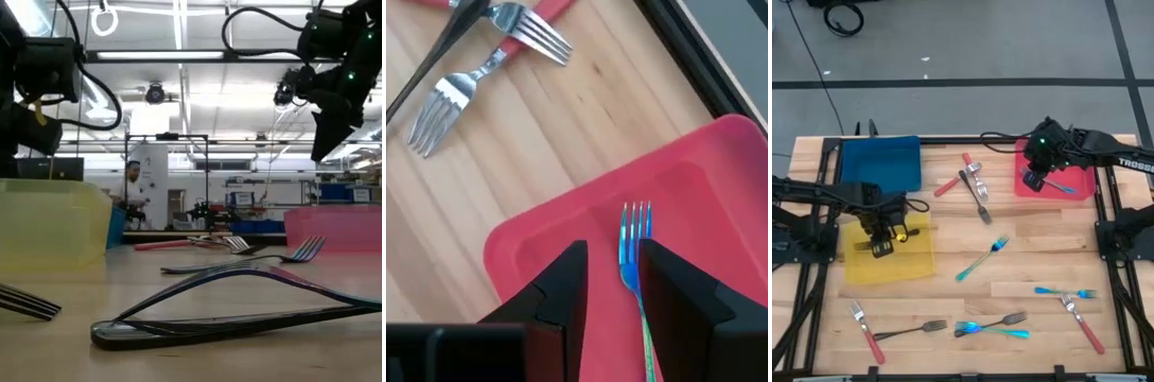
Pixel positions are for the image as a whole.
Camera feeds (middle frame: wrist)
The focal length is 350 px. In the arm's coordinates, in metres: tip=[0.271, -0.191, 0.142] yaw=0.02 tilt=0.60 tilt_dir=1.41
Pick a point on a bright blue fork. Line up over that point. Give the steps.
Bright blue fork: pixel (637, 227)
Spot straight below the gripper: (573, 264)
Gap right in the image ≈ 0.048 m
Gap up in the image ≈ 0.028 m
Image right, in the arm's axes = (cos(yaw), sin(yaw)) = (cos(0.02), sin(0.02)) = (1.000, 0.020)
Image up, in the arm's axes = (-sin(yaw), cos(yaw)) = (-0.020, 1.000)
Move = gap right × image right + gap up × image up = 0.048 × (1.000, 0.020) + 0.028 × (-0.020, 1.000) = (0.047, 0.029) m
Target = tip + move = (0.271, -0.191) + (0.047, 0.029) = (0.318, -0.162) m
Distance to move = √(0.047² + 0.029²) = 0.055 m
Lined up already (within 0.02 m)? 0.055 ≥ 0.02, so no
